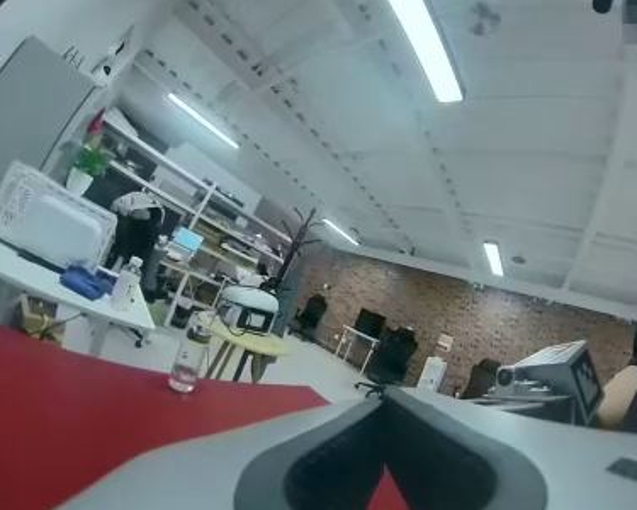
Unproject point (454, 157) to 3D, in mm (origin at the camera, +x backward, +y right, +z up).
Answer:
(-2344, 1374, 1057)

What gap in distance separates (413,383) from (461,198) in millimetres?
3321

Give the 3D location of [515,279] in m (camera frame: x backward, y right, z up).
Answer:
(-3.718, 3.507, -0.424)

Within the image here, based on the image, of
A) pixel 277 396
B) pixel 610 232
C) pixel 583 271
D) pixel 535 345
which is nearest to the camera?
pixel 277 396

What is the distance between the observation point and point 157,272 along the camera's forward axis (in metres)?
2.212

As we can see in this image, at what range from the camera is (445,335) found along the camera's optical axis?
4110mm

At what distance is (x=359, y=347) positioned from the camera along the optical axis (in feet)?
16.760

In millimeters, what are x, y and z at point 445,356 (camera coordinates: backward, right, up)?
(-3954, 2203, -1820)

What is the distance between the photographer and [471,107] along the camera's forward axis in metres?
1.707

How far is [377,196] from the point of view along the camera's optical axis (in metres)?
4.055

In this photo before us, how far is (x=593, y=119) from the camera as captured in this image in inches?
41.61

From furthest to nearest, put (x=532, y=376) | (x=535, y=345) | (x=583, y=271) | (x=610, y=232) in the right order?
1. (x=535, y=345)
2. (x=583, y=271)
3. (x=610, y=232)
4. (x=532, y=376)

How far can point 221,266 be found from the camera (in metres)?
4.924

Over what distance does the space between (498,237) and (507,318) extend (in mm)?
1552

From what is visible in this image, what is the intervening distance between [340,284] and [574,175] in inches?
197.21

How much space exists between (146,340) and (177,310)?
2.919 ft

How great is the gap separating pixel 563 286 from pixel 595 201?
231.9cm

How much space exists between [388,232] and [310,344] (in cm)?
288.4

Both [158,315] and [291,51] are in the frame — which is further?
[158,315]

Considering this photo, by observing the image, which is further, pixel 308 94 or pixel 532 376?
pixel 308 94

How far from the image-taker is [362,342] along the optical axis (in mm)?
5120

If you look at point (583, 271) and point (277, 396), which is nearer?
point (277, 396)

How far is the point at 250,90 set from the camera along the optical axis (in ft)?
8.683
